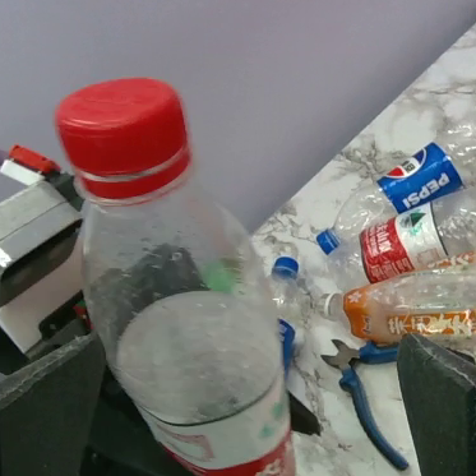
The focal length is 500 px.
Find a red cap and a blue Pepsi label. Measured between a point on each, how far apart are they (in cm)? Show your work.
Red cap: pixel (120, 128), depth ≈ 11.2 cm
Blue Pepsi label: pixel (426, 176), depth ≈ 54.7 cm
Difference in the image plane ≈ 22.2 cm
Depth difference = 54.7 − 11.2 = 43.5 cm
Total distance = √(difference in the image plane² + depth difference²) = √(22.2² + 43.5²) = 48.8 cm
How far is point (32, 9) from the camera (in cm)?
55.2
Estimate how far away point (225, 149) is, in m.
0.727
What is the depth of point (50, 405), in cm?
11.5
